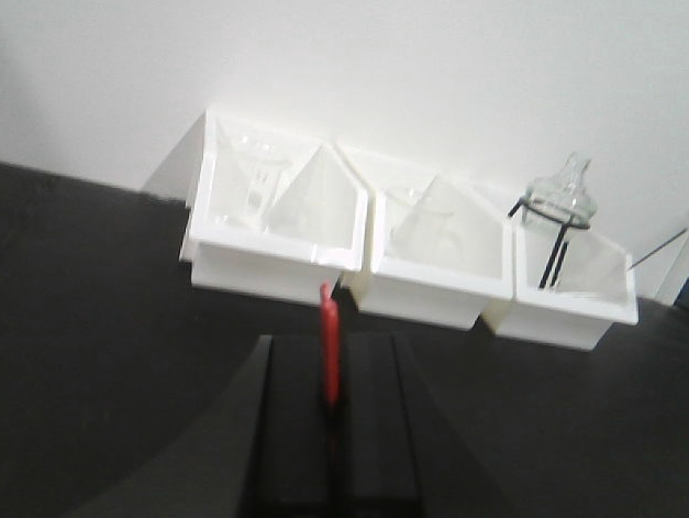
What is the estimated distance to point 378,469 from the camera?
80 millimetres

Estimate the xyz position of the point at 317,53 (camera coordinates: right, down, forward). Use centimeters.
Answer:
(-3.2, -23.5, 61.1)

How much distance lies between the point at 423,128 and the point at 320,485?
0.645m

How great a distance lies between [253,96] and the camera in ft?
2.016

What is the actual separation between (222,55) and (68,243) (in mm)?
263

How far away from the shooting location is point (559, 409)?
489 millimetres

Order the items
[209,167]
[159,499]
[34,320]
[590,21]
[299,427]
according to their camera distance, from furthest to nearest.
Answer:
[590,21] → [209,167] → [34,320] → [299,427] → [159,499]

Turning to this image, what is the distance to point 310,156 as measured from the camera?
2.083 feet

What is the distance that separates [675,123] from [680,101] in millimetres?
31

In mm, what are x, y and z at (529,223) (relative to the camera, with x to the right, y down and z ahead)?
(203, -39, 606)

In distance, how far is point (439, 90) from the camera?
0.666 meters

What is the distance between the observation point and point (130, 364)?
1.188 feet

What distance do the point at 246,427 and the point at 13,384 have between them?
29.7cm

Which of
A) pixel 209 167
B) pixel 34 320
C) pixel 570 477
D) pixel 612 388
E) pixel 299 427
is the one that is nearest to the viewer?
pixel 299 427

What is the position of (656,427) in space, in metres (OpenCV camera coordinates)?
(0.285, 0.153, 0.515)

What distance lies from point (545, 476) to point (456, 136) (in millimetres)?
433

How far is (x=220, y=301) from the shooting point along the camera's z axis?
465 millimetres

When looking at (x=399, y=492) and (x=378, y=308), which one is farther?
(x=378, y=308)

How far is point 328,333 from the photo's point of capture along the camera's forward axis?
0.102m

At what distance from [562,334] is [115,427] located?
46.6 centimetres

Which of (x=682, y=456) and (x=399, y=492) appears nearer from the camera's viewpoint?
(x=399, y=492)

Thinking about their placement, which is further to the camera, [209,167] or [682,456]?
[682,456]

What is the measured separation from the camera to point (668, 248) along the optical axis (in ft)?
2.859
